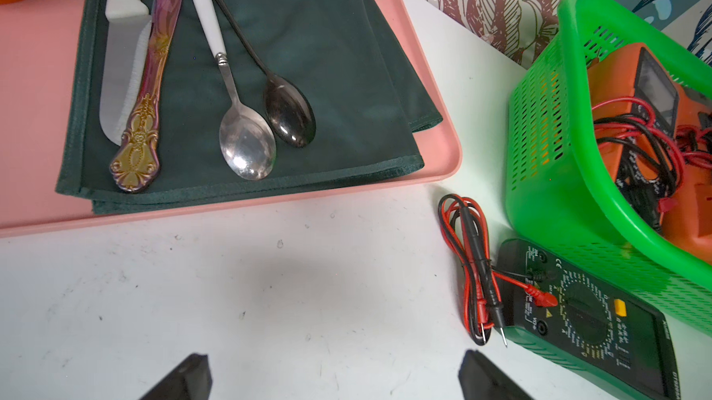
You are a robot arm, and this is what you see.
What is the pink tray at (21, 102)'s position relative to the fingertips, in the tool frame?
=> The move that takes the tool tip to the pink tray at (21, 102), in its own frame, is 194 mm to the left, 70 mm up and 114 mm forward.
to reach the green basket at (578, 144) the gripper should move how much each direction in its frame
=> The hand-frame displacement from the fingertips to the green basket at (578, 144) is 157 mm to the right, 46 mm up and 111 mm forward.
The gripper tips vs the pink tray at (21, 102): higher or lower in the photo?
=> The gripper tips are lower in the photo.
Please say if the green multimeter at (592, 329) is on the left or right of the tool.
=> From the hand's current position, the green multimeter at (592, 329) is to the right.
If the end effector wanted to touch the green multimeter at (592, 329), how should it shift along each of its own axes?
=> Using the gripper's own axes, the move from the fingertips to the green multimeter at (592, 329) is 204 mm to the right, 86 mm down and 88 mm forward.
